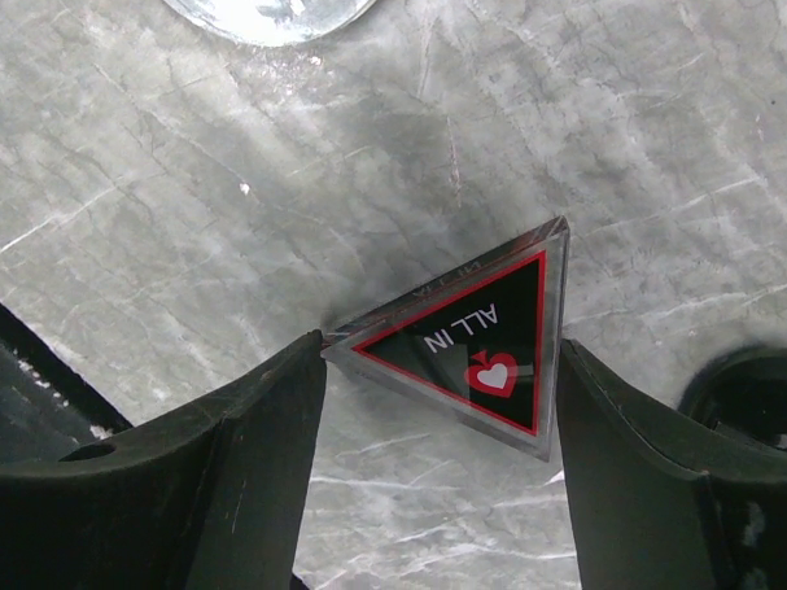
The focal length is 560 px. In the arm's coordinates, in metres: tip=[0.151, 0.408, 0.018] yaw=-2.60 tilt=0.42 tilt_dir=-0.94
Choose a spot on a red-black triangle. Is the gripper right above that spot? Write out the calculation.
Red-black triangle: at (464, 349)
Spot straight below the gripper: (439, 346)
Offset right in the picture ≈ 0.006 m
Offset up in the picture ≈ 0.002 m
Picture right, in the arm's axes = (cos(yaw), sin(yaw)) = (cos(-2.60), sin(-2.60)) = (-0.857, -0.516)
Picture up, in the arm's axes = (-sin(yaw), cos(yaw)) = (0.516, -0.857)
Move = offset right * picture right + offset up * picture up = 0.006 * (-0.857, -0.516) + 0.002 * (0.516, -0.857) = (-0.004, -0.005) m
New position = tip + move = (0.151, 0.408) + (-0.004, -0.005) = (0.147, 0.403) m
Length of the move = sqrt((-0.004)^2 + (-0.005)^2) = 0.006 m
Lined up (within 0.02 m)? 0.006 < 0.02, so yes
